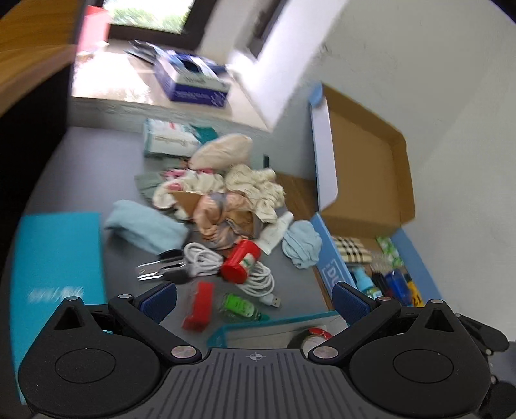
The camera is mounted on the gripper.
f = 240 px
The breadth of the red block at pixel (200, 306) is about 2cm.
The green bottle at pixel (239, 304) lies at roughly 24cm from the camera.
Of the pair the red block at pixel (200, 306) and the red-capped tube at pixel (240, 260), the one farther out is the red-capped tube.
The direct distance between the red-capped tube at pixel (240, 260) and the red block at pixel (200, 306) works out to 6cm.
